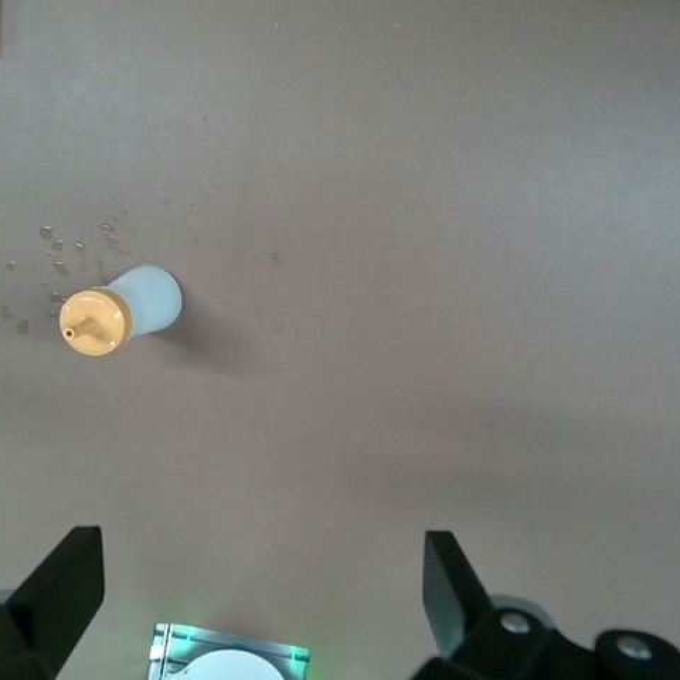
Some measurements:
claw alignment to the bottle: left by 5.1in, up by 2.2in
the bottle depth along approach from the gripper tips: 12.9in
